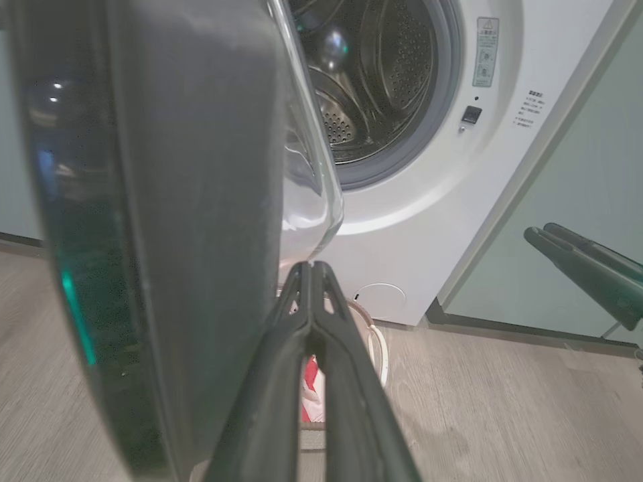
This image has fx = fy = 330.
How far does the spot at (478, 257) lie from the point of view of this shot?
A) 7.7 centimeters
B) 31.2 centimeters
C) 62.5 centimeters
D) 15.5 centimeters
C)
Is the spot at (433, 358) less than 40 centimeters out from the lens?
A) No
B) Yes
A)
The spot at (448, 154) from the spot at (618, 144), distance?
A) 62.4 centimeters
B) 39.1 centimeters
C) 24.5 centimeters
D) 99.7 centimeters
C)
